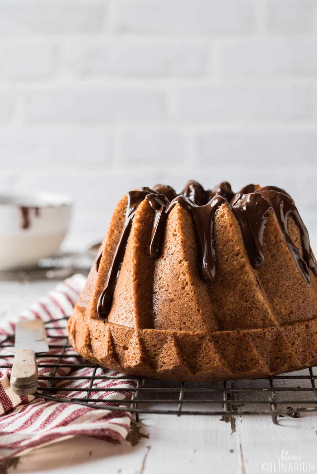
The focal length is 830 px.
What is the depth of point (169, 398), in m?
0.607
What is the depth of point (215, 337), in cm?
60.5
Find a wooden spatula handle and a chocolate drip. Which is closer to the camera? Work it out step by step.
Wooden spatula handle: at (24, 372), depth ~ 58.0 cm
Chocolate drip: at (120, 251), depth ~ 65.4 cm
Comparison: 58.0 < 65.4
Closer: wooden spatula handle
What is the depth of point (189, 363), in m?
0.606
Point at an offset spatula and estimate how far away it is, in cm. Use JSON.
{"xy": [27, 355], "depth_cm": 61.3}
